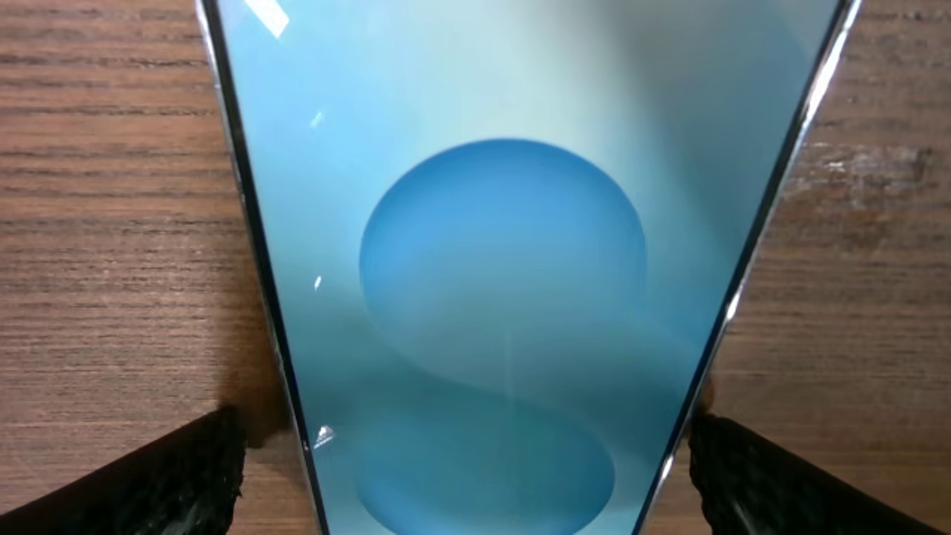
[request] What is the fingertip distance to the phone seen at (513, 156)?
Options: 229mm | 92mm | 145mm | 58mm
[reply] 58mm
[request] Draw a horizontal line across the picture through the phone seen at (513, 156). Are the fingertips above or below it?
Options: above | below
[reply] below
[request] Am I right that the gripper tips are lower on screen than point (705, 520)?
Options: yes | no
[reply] no
